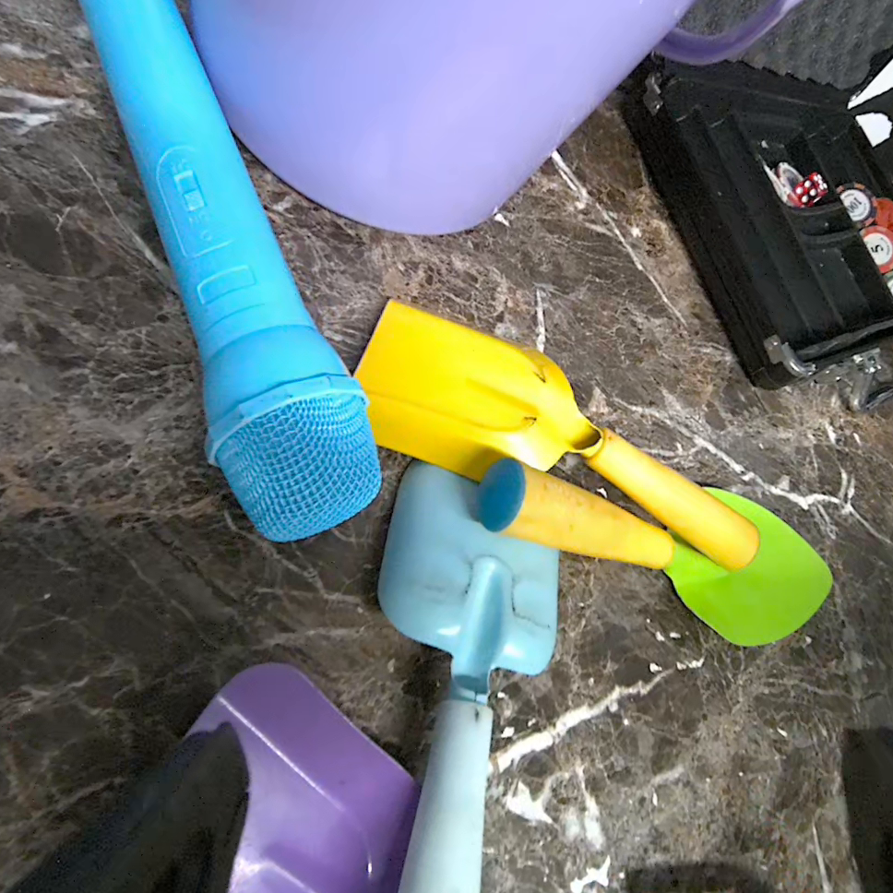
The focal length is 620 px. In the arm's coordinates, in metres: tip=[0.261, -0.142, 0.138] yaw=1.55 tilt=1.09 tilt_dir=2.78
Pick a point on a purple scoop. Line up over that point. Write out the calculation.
Purple scoop: at (303, 807)
Going straight down, the gripper lands at: (332, 769)
Offset right in the image ≈ -0.006 m
Offset up in the image ≈ -0.008 m
Image right, in the arm's axes = (cos(yaw), sin(yaw)) = (cos(1.55), sin(1.55)) = (0.021, 1.000)
Image up, in the arm's axes = (-sin(yaw), cos(yaw)) = (-1.000, 0.021)
Move = offset right × image right + offset up × image up = -0.006 × (0.021, 1.000) + (-0.008) × (-1.000, 0.021) = (0.008, -0.006) m
Target = tip + move = (0.261, -0.142) + (0.008, -0.006) = (0.269, -0.148) m
Length of the move = √(0.008² + (-0.006)²) = 0.010 m
Lined up before the move (within 0.02 m)? 0.010 < 0.02, so yes
